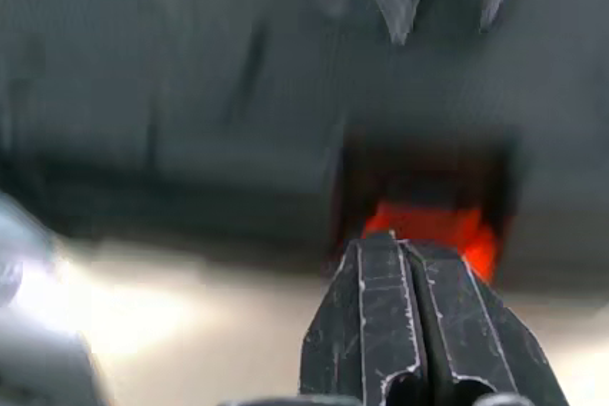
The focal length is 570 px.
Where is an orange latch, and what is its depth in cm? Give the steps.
Pixel: (445, 228)
Edges: (376, 206), (498, 250)
Apparent size = √((498 - 376)² + (250 - 206)²) = 130 px
Real size ≈ 3.0 cm
Depth = focal length × real size / apparent size = 570 × 3.0 / 130 = 13.2 cm
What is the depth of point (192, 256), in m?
0.15
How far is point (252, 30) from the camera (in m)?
0.13
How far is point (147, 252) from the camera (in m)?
0.15
